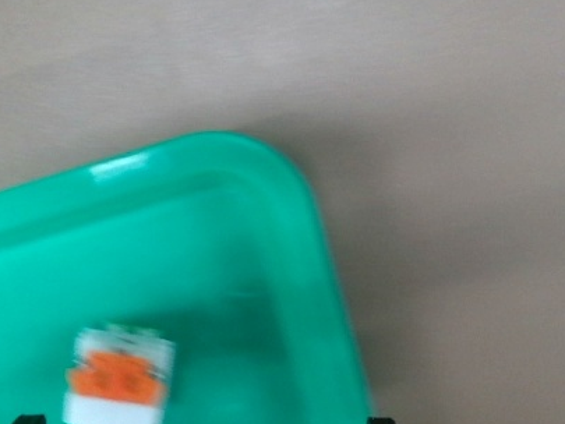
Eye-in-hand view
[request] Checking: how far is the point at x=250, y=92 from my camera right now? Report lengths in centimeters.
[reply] It's roughly 21.6 cm from the lens.
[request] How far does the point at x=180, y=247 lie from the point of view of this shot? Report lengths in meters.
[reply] It's roughly 0.224 m from the lens.
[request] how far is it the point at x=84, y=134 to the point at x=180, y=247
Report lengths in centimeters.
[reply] 6.0 cm or so.
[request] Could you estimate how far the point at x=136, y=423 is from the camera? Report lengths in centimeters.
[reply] Roughly 20.9 cm from the viewpoint.
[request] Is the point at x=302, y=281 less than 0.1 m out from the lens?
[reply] No.
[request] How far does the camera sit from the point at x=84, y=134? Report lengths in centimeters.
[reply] The camera is 21.4 cm from the point at x=84, y=134.
